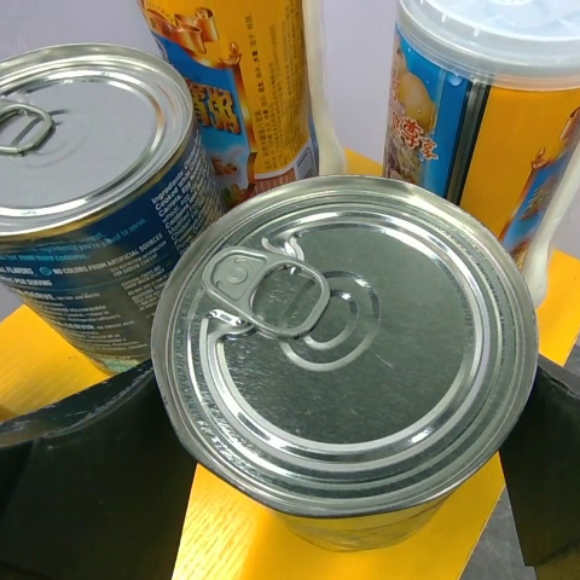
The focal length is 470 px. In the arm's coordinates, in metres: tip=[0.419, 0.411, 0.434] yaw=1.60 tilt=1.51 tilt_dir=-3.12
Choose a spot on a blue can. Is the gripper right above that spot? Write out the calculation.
Blue can: at (76, 145)
Spot straight below the gripper: (348, 344)
Gap right in the image ≈ -0.084 m
Gap up in the image ≈ 0.047 m
Image right, in the arm's axes = (cos(yaw), sin(yaw)) = (cos(1.60), sin(1.60)) = (-0.029, 1.000)
Image up, in the arm's axes = (-sin(yaw), cos(yaw)) = (-1.000, -0.029)
Move = gap right * image right + gap up * image up = -0.084 * (-0.029, 1.000) + 0.047 * (-1.000, -0.029) = (-0.045, -0.085) m
New position = tip + move = (0.419, 0.411) + (-0.045, -0.085) = (0.374, 0.326) m
Distance to move = sqrt((-0.045)^2 + (-0.085)^2) = 0.096 m
Lined up (within 0.02 m)? 0.096 >= 0.02, so no
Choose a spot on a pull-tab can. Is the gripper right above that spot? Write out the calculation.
Pull-tab can: at (348, 326)
Spot straight below the gripper: (348, 344)
Gap right in the image ≈ -0.001 m
Gap up in the image ≈ -0.018 m (measured parallel to the ground, though from here the point appears above the landing spot)
Image right, in the arm's axes = (cos(yaw), sin(yaw)) = (cos(1.60), sin(1.60)) = (-0.029, 1.000)
Image up, in the arm's axes = (-sin(yaw), cos(yaw)) = (-1.000, -0.029)
Move = gap right * image right + gap up * image up = -0.001 * (-0.029, 1.000) + (-0.018) * (-1.000, -0.029) = (0.018, 0.000) m
New position = tip + move = (0.419, 0.411) + (0.018, 0.000) = (0.437, 0.411) m
Distance to move = sqrt(0.018^2 + 0.000^2) = 0.018 m
Lined up (within 0.02 m)? 0.018 < 0.02, so yes
